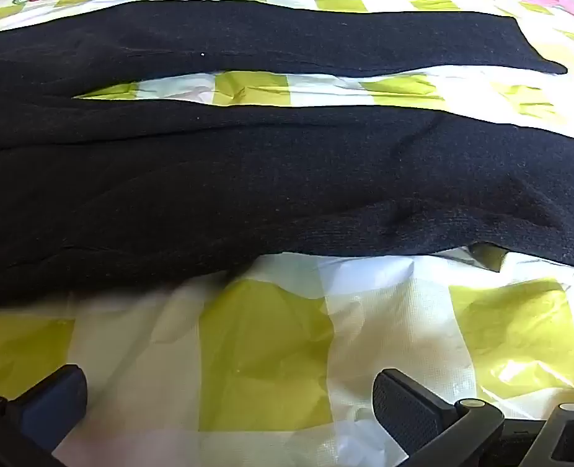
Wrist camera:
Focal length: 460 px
From where the camera stands, is the pants @ column 162, row 169 or the quilt @ column 268, row 348 closer? Tell me briefly.
Answer:
Closer: the quilt
Please verify whether the lens is less than 10 in from point column 482, row 299. (yes/no)
Answer:
Yes.
I need to know which is nearer the camera, point column 162, row 325 or point column 448, row 211. Tell me briefly.
Answer:
Looks like point column 162, row 325.
How far is point column 215, row 303 from me, looking through this camera? Answer in a sentence.
Answer:
It's about 6.8 in away.
Work out whether point column 207, row 433 or point column 219, row 288 is the more distant one. Answer in a sentence.
Answer:
Point column 219, row 288 is more distant.
Give an estimate of the distance between the quilt @ column 268, row 348 and the pants @ column 162, row 169. Tell me briefly.
Answer:
Roughly 4.9 in.
